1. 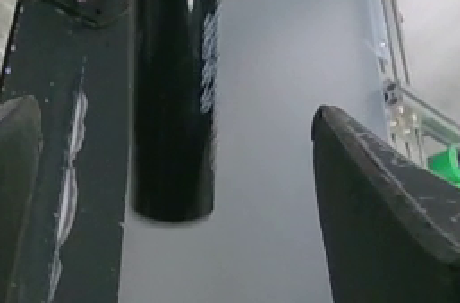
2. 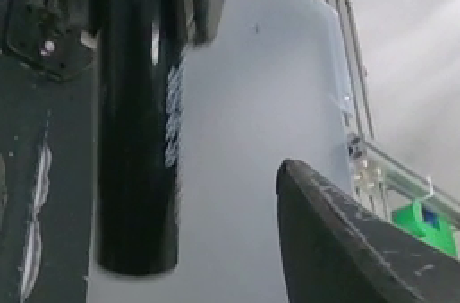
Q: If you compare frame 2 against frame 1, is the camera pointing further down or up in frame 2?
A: up
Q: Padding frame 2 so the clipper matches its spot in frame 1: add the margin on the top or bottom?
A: bottom
